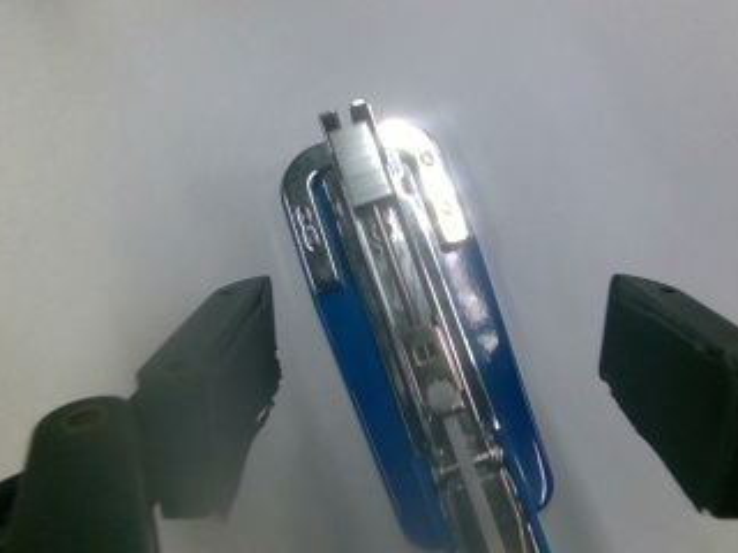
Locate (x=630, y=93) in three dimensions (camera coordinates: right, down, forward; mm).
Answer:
(94, -66, 175)

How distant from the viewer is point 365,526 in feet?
0.513

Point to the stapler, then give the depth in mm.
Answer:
[413, 346], 136 mm

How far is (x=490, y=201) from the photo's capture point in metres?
0.173

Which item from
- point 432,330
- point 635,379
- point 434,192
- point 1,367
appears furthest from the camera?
point 1,367

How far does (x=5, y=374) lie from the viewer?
0.578ft

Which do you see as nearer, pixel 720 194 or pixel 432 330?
pixel 432 330

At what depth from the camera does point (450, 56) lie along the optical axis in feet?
0.604

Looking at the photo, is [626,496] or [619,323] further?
[626,496]

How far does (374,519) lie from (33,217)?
0.160 metres

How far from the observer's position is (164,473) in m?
0.069

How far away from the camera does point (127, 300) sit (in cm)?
17.7

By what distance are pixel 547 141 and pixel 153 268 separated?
0.146 metres

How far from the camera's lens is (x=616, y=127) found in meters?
0.173

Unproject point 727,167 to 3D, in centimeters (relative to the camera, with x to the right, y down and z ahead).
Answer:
(12.5, -3.8, 16.7)

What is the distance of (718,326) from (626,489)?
0.101 meters

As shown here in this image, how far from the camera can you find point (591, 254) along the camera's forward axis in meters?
0.166

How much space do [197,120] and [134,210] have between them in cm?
4.0
